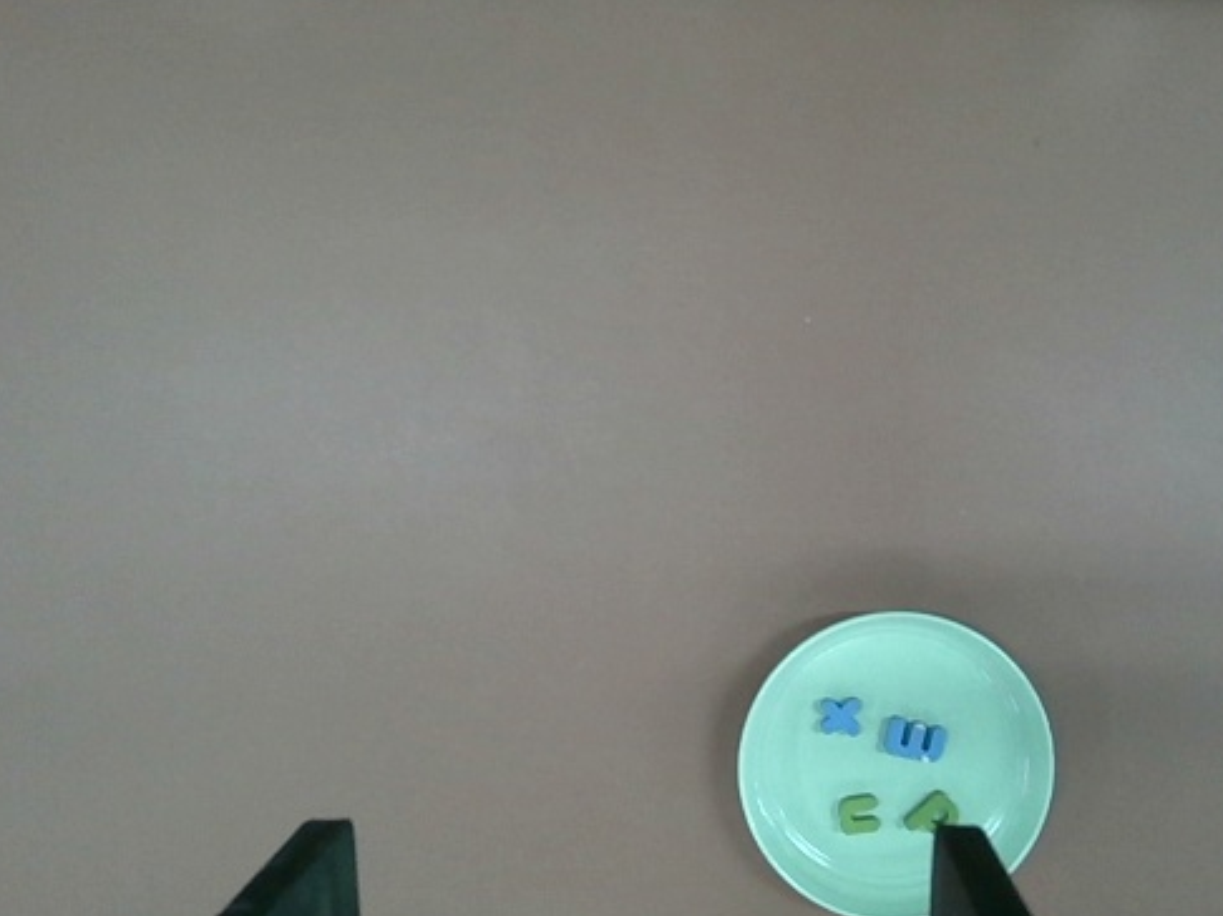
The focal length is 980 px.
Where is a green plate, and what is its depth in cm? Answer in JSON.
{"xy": [824, 753], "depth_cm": 63.6}
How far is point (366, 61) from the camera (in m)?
0.62
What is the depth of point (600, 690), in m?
0.64
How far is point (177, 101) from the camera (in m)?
0.62
